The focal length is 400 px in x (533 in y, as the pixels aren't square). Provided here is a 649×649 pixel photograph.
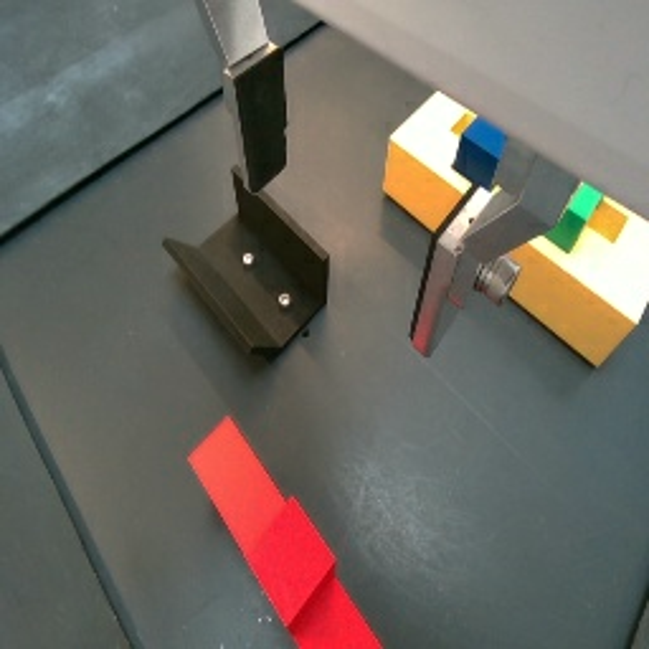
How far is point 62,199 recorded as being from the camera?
418 millimetres

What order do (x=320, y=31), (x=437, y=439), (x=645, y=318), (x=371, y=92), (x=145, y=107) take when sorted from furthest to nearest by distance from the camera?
(x=320, y=31), (x=371, y=92), (x=145, y=107), (x=645, y=318), (x=437, y=439)

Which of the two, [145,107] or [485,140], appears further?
[145,107]

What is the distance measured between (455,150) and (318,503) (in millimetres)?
264

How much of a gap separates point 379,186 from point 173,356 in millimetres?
245

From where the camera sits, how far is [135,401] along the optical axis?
1.051 feet

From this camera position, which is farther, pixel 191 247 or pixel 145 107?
pixel 145 107

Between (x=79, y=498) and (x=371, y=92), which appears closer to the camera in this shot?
(x=79, y=498)

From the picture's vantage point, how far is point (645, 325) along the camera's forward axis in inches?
13.77

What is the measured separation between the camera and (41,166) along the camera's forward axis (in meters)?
0.401

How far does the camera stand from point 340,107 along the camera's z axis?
480 millimetres

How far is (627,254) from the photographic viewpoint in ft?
1.023

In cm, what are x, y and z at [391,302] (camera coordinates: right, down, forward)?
(6.8, -1.5, 36.1)

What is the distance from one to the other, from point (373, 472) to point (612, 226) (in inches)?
9.87

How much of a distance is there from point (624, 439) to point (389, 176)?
26.2 centimetres

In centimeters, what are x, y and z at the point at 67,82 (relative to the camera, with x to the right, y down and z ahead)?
(-26.3, -19.1, 41.1)

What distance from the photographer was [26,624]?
223 millimetres

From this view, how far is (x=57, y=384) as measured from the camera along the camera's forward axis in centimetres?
32.7

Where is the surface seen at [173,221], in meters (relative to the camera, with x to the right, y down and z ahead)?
(-0.147, -0.079, 0.403)

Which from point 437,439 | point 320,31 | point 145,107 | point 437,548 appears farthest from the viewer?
point 320,31

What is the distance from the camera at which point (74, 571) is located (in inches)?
9.96

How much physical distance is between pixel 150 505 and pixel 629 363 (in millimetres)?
397

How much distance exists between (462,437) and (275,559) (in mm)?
185
